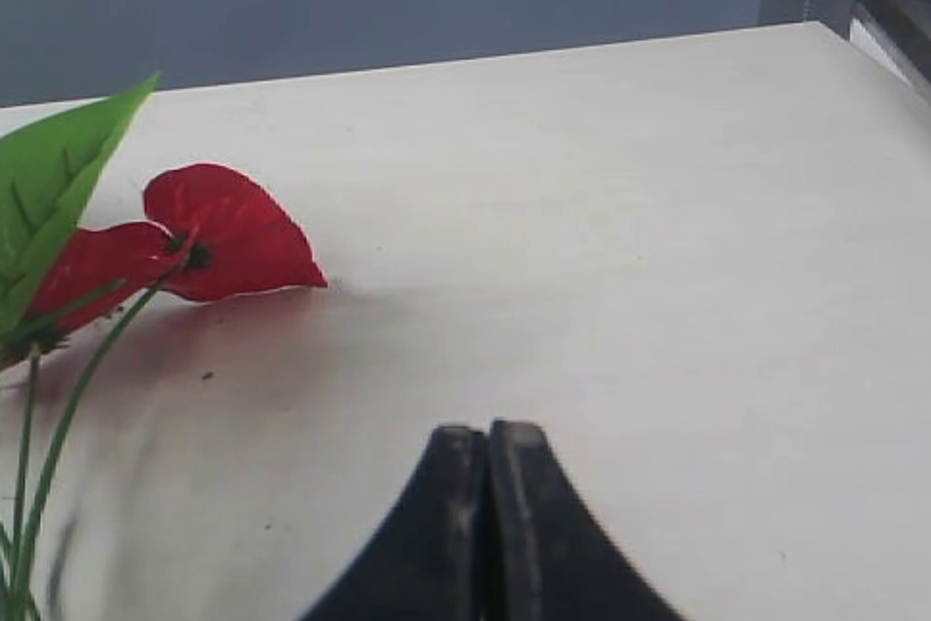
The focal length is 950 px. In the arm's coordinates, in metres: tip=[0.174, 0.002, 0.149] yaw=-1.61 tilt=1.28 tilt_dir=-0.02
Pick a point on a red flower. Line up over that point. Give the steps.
Red flower: at (239, 243)
Going straight down, the gripper lands: below the image
Offset right in the image ≈ -0.116 m
Offset up in the image ≈ 0.253 m
Image right, in the arm's axes = (cos(yaw), sin(yaw)) = (cos(-1.61), sin(-1.61)) = (-0.039, -0.999)
Image up, in the arm's axes = (-sin(yaw), cos(yaw)) = (0.999, -0.039)
Move = offset right × image right + offset up × image up = -0.116 × (-0.039, -0.999) + 0.253 × (0.999, -0.039) = (0.257, 0.106) m
Goal = tip + move = (0.174, 0.002) + (0.257, 0.106) = (0.431, 0.108) m
Length of the move = √(0.257² + 0.106²) = 0.278 m
Lined up before the move (within 0.02 m)? 0.278 ≥ 0.02, so no
